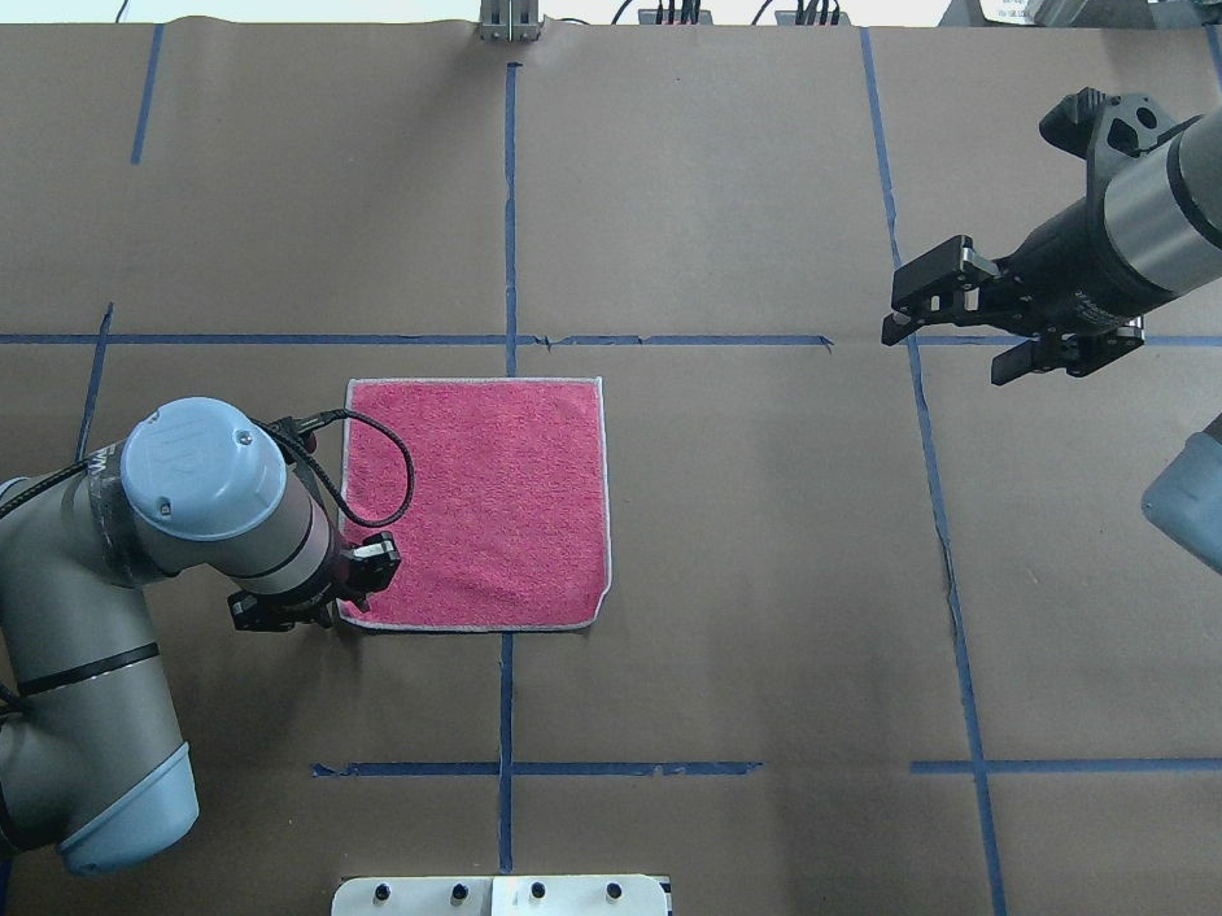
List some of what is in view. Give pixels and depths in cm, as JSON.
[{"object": "aluminium frame post", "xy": [509, 12], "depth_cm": 99.2}]
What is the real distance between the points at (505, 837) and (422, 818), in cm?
6.9
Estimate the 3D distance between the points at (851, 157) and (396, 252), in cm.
50.0
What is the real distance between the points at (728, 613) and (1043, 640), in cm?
27.7
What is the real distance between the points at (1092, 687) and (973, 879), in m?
0.20
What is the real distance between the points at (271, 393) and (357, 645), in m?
0.26
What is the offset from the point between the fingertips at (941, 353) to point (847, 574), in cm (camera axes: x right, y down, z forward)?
-1.1, 18.2, 16.3
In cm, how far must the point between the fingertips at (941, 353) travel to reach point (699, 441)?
25.2
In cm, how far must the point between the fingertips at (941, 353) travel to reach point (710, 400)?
25.4
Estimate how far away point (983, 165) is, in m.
0.97
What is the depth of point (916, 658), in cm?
79.1
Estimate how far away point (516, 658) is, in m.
0.79
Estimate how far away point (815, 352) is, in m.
0.90
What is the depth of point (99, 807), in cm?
48.2
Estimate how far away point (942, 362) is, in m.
0.89
